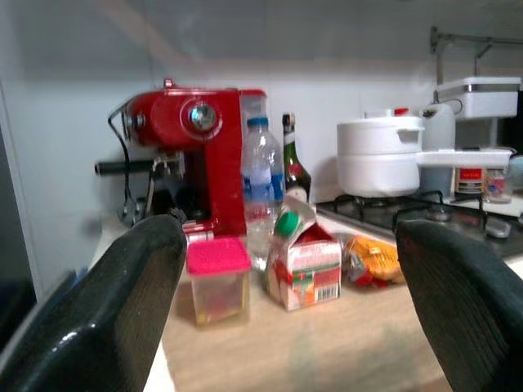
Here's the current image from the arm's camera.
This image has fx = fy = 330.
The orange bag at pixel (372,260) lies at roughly thirty-nine centimetres from the camera.
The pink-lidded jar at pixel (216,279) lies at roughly thirty-three centimetres from the camera.
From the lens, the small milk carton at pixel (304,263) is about thirty-six centimetres away.
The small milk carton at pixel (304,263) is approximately eight centimetres in width.
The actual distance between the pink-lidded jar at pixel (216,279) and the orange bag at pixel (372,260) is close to nineteen centimetres.
